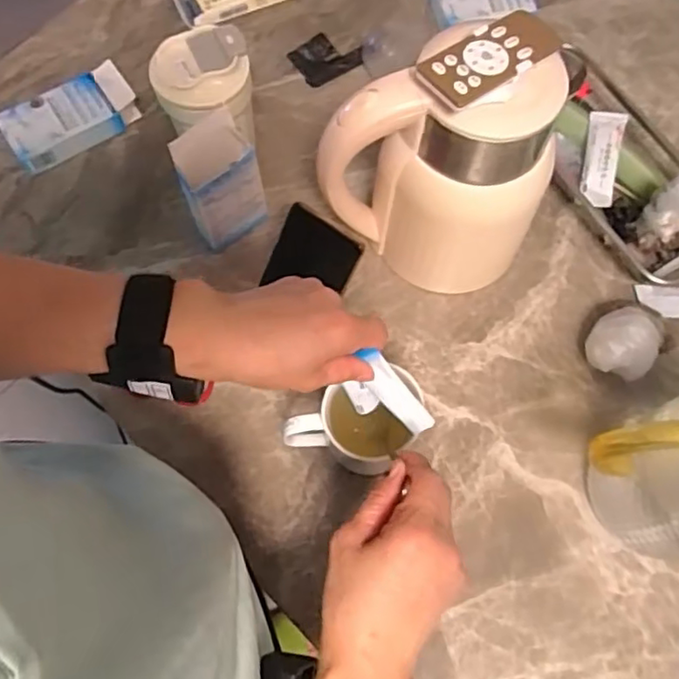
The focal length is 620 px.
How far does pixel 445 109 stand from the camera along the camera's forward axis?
0.445m

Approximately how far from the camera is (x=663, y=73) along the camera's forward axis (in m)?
0.735

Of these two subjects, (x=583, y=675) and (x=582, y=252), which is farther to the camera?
(x=582, y=252)

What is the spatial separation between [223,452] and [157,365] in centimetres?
24.1

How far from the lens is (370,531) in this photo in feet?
1.152

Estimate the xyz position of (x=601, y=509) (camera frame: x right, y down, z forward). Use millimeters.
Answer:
(231, 149, 546)

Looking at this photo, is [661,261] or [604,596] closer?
[604,596]

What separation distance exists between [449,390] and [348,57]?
410 millimetres

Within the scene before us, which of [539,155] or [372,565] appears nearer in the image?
[372,565]

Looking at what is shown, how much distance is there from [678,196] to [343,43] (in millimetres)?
426

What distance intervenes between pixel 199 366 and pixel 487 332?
34.7 centimetres

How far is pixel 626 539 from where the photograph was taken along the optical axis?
1.738 feet

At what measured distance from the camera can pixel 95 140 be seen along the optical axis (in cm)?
67.9

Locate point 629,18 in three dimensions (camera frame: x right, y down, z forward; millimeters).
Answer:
(354, -392, 758)

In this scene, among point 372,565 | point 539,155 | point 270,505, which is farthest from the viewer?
point 270,505

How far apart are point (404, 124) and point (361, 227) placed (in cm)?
13.3

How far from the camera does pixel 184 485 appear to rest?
39.9 cm

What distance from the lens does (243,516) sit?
1.812ft

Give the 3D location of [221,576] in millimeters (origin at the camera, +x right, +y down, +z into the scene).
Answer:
(-61, 123, 321)

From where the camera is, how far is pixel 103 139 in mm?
683

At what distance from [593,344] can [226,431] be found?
1.140 feet

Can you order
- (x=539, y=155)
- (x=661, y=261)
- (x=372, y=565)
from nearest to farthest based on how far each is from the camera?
(x=372, y=565), (x=539, y=155), (x=661, y=261)

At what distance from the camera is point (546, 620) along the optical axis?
0.520 metres
